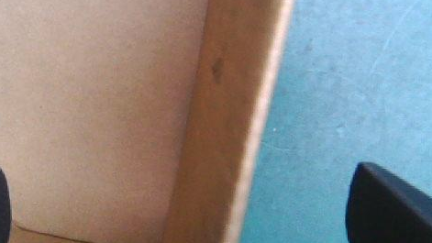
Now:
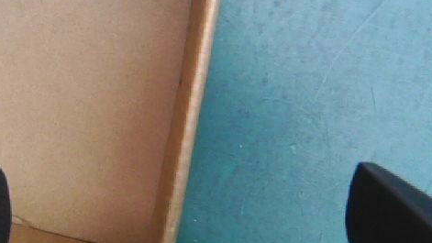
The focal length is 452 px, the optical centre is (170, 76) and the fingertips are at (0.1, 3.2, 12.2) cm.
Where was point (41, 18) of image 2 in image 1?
out of view
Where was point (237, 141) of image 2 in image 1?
[270, 124]
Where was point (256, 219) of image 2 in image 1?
[290, 213]
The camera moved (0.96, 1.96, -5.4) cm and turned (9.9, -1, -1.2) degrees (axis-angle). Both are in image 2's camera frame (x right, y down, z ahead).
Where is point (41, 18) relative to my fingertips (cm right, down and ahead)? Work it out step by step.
In image 1: out of view, so can't triangulate
Depth: about 24.2 cm
Right of the camera = (x - centre x) * depth / focal length = (41 - 170) * 24.2 / 452 = -6.9 cm
Down from the camera = (y - centre y) * depth / focal length = (18 - 76) * 24.2 / 452 = -3.1 cm
From the fingertips = (right, down, depth) - fingertips = (-6.9, -3.1, 24.2) - (0.1, 3.2, 12.2) = (-7.0, -6.3, 12.0) cm
Would the fingertips close on that exact spot? no
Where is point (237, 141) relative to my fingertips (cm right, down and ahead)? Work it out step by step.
In image 1: (270, 124)
Lens distortion: small
Corrected for the turn = (270, 124) rotated by (-9.9, 1, 1.2) degrees = (280, 208)
Shift in y = 208 - 141 = 67 px
Pixels from centre = 208 - 76 = 132 px
Depth = (focal length * move down - pixels from centre * move ahead) / shift = (452 * 1.96 - 132 * (-5.4)) / 67 = (885.92 - (-712.8)) / 67 = 1598.72 / 67 = 23.9 cm
Right of the camera = (x - centre x) * depth / focal length = (237 - 170) * 23.9 / 452 = 3.5 cm
Down from the camera = (y - centre y) * depth / focal length = (141 - 76) * 23.9 / 452 = 3.4 cm
From the fingertips = (right, down, depth) - fingertips = (3.5, 3.4, 23.9) - (0.1, 3.2, 12.2) = (3.4, 0.2, 11.7) cm
Would the fingertips close on that exact spot? no
